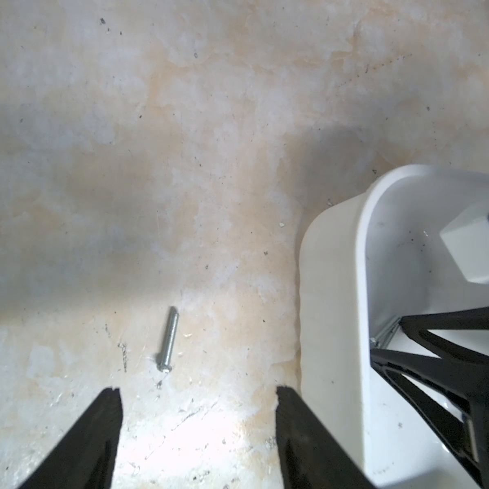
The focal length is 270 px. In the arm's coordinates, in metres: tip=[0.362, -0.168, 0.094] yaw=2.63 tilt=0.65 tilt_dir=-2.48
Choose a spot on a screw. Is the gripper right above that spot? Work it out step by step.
Screw: at (165, 357)
Going straight down, the gripper lands at: (170, 347)
Gap right in the picture ≈ -0.002 m
Gap up in the picture ≈ -0.006 m
Picture right, in the arm's axes = (cos(yaw), sin(yaw)) = (cos(2.63), sin(2.63)) = (-0.872, 0.490)
Picture up, in the arm's axes = (-sin(yaw), cos(yaw)) = (-0.490, -0.872)
Move = gap right × picture right + gap up × picture up = -0.002 × (-0.872, 0.490) + (-0.006) × (-0.490, -0.872) = (0.005, 0.004) m
Goal = tip + move = (0.362, -0.168) + (0.005, 0.004) = (0.367, -0.164) m
Distance to move = √(0.005² + 0.004²) = 0.006 m
Lined up (within 0.02 m)? 0.006 < 0.02, so yes
